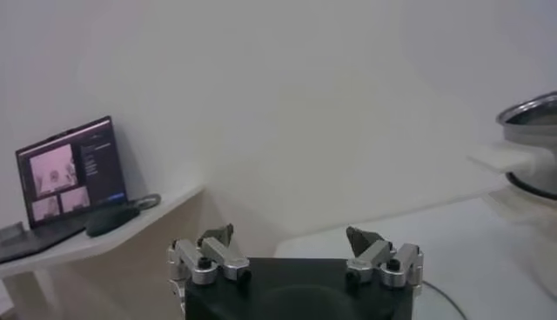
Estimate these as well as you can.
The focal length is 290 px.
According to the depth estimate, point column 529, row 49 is 0.576 m from the camera.
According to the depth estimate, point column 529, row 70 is 0.585 m from the camera.
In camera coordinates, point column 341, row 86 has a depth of 0.673 m.
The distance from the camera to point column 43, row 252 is 0.535 m.
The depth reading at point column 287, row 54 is 0.685 m.
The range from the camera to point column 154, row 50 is 0.756 m.
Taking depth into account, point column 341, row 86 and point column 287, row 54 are 0.150 m apart.
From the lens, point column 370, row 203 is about 0.712 m away.
